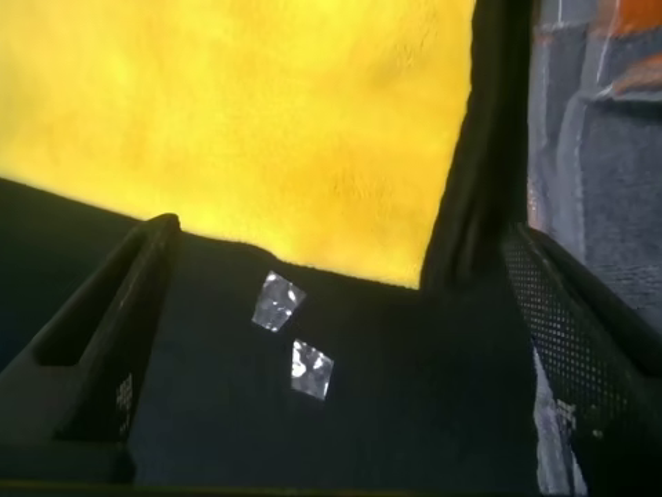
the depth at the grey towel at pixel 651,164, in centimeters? around 13.0 centimeters
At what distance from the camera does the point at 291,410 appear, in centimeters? around 22.4 centimeters
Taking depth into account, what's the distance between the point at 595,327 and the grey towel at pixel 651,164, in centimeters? around 6.9 centimeters
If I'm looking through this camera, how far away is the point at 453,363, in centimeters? around 19.4 centimeters
